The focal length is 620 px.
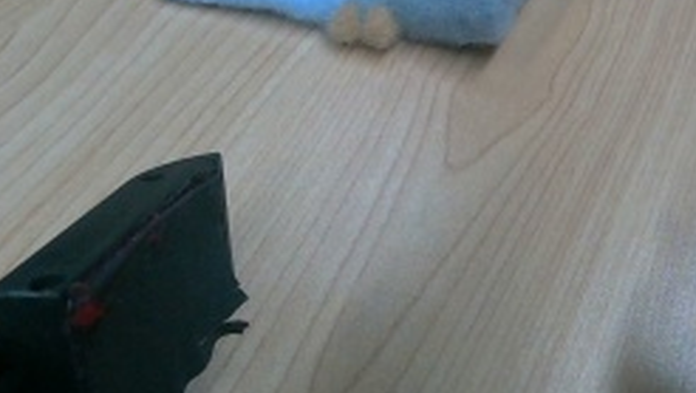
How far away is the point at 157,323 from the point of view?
0.08 m

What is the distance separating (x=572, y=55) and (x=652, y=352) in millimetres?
80

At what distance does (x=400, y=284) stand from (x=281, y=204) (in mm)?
33

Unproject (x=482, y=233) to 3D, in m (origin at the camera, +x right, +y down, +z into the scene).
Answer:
(0.029, 0.008, 0.128)

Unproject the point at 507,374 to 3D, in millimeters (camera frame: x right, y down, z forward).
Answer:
(29, 33, 111)

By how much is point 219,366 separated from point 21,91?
0.318 feet

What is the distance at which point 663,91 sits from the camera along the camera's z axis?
0.14 metres

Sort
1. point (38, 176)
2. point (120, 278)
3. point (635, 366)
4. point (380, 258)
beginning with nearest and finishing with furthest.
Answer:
point (120, 278)
point (635, 366)
point (380, 258)
point (38, 176)

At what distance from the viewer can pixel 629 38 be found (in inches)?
6.06

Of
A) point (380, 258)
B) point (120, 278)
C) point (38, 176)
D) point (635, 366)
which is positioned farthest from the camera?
point (38, 176)

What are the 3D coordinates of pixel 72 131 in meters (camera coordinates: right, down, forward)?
(-0.066, -0.016, 0.160)

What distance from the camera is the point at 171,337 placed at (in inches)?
3.23

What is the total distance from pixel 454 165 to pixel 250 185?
46 millimetres

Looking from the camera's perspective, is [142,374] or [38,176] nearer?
[142,374]

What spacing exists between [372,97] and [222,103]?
0.123ft

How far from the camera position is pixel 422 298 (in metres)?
0.12

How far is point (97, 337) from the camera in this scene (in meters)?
0.07

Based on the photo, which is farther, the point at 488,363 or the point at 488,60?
the point at 488,60

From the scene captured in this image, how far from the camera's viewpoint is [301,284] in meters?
0.13

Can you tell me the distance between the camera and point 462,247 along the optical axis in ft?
0.42

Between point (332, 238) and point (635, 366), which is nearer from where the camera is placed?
point (635, 366)

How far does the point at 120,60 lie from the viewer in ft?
0.56

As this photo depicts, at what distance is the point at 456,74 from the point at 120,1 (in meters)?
0.10
